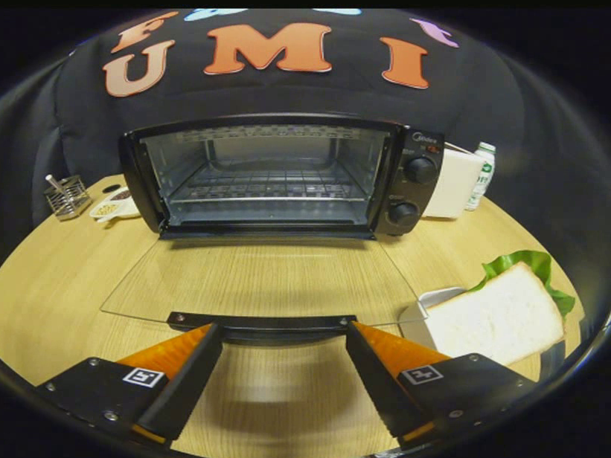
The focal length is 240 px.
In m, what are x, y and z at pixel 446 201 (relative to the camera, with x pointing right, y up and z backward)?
(0.249, 0.059, -0.375)

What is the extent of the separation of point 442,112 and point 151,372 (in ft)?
3.065

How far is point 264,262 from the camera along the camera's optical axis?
0.972 ft

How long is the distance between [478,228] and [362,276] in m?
0.330

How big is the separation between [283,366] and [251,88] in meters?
0.755

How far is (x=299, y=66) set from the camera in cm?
55.4

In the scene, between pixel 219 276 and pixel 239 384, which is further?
pixel 219 276

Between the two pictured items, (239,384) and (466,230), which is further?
(466,230)

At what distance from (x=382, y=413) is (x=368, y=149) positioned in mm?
303

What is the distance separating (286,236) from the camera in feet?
1.017

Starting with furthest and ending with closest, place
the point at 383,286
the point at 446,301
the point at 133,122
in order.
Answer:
the point at 133,122 → the point at 383,286 → the point at 446,301

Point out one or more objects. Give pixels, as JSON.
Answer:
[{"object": "bread slice", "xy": [497, 314]}, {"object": "lowered glass door", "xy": [263, 276]}, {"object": "bench", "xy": [47, 296]}, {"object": "open toaster oven", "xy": [277, 177]}]

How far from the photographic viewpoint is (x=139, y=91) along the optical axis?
0.533m

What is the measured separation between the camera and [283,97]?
0.621m

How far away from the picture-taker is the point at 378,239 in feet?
1.132

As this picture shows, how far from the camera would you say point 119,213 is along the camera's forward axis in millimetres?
372

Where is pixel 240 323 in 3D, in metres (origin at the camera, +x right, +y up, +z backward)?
(-0.052, -0.089, -0.181)

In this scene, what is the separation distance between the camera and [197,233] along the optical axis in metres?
0.299
